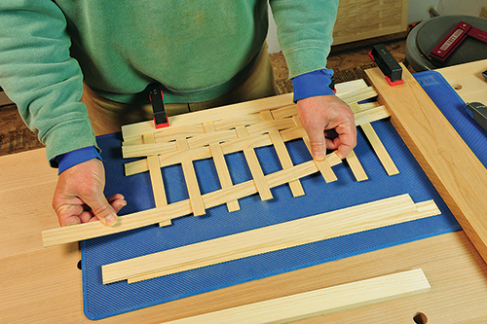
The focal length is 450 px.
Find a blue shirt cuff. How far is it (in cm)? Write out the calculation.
Pixel: (75, 158)
Endpoints: (53, 164), (97, 151)
Size in pixels = sqrt((97 - 53)^2 + (164 - 151)^2) = 46 px
True size ≈ 8.6 cm
Distance from the camera = focal length * true size / size in pixels = 450 * 8.6 / 46 = 84.1 cm
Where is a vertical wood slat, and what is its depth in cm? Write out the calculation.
Pixel: (156, 178)
Endpoints: (148, 134), (165, 225)
Size in pixels = sqrt((165 - 148)^2 + (225 - 134)^2) = 93 px
True size ≈ 18.2 cm
Distance from the camera = focal length * true size / size in pixels = 450 * 18.2 / 93 = 88.1 cm
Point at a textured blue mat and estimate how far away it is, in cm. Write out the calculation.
Pixel: (256, 218)
Endpoints: (84, 265), (484, 160)
Size in pixels = sqrt((484 - 84)^2 + (265 - 160)^2) = 414 px
True size ≈ 76.7 cm
Distance from the camera = focal length * true size / size in pixels = 450 * 76.7 / 414 = 83.4 cm
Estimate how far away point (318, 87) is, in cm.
89.8
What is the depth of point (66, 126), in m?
0.811
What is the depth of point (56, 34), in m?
0.803
